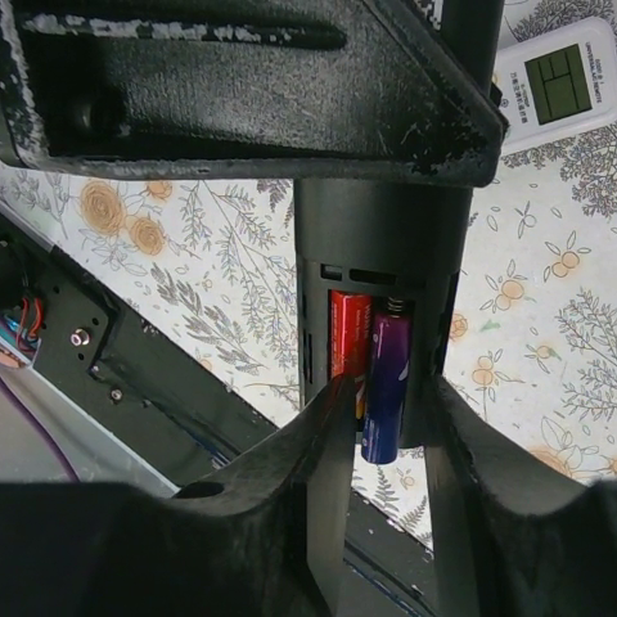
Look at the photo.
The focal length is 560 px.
1. you're the gripper. is the red battery less than 1.4 cm from your fingertips? Yes or no?
no
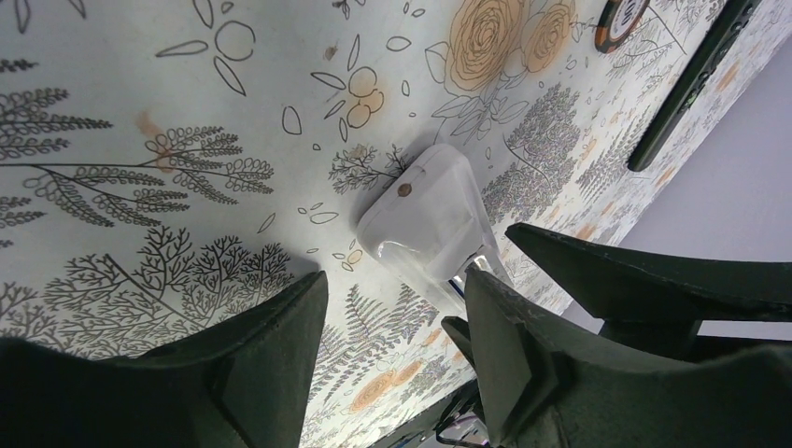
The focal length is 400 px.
2. you're the gripper. is the black remote less than 70 cm from your fingertips? Yes or no?
yes
